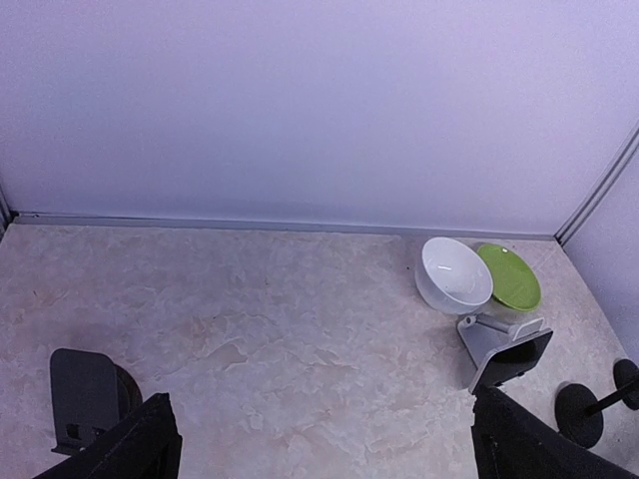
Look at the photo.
Query: What is the depth value of the spot at pixel [466, 15], in cm?
Result: 35.3 centimeters
Query: Work out whether the spot at pixel [382, 34] or the spot at pixel [456, 118] is the more distant one.
Result: the spot at pixel [456, 118]
Query: Need depth of the spot at pixel [377, 308] from the camera. (in cm)
Result: 45.9 centimeters
Query: the spot at pixel [305, 176] further than 100 centimeters from cam
Answer yes or no.
Result: no
Query: How far does the camera sit from the spot at pixel [504, 33], in cm?
Result: 37.4 centimeters
Query: Compute the depth of the spot at pixel [558, 403] in camera coordinates. (in cm)
Result: 40.3 centimeters
